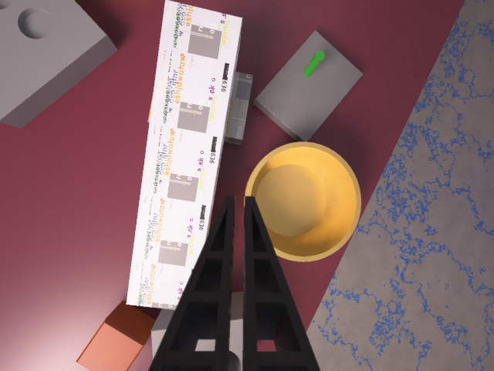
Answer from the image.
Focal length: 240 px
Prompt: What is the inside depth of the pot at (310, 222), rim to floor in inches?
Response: 1.6

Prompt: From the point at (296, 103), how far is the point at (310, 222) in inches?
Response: 4.8

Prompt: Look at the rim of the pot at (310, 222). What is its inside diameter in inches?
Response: 3.7

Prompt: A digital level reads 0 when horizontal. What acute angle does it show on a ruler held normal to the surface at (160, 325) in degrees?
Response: 0

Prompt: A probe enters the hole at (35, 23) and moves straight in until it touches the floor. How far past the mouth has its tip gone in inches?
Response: 0.2

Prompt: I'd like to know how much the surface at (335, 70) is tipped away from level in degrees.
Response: 0

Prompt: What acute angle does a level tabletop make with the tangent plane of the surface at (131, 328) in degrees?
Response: 90

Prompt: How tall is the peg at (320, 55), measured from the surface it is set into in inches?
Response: 1.2

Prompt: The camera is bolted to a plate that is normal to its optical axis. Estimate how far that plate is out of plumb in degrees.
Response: 84

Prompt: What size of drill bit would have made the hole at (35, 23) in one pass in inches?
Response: 1.1

